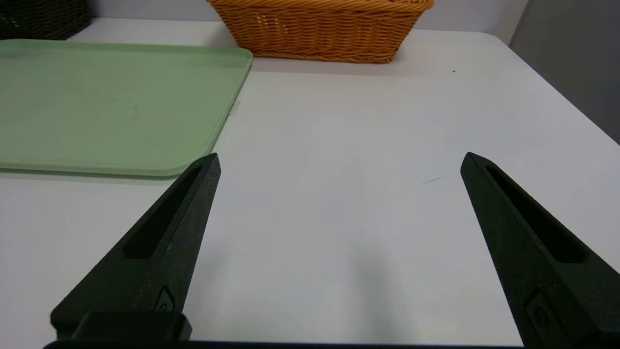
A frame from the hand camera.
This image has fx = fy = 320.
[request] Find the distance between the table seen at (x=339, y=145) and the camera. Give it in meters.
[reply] 0.293 meters
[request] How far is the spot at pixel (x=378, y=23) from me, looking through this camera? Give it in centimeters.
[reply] 39.0 centimeters
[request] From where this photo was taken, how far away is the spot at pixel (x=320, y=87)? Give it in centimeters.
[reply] 37.3 centimeters
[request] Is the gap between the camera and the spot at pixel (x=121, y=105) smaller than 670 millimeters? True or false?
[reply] true
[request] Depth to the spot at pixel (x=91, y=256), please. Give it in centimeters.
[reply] 20.5 centimeters
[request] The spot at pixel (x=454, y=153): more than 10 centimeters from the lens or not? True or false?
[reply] true
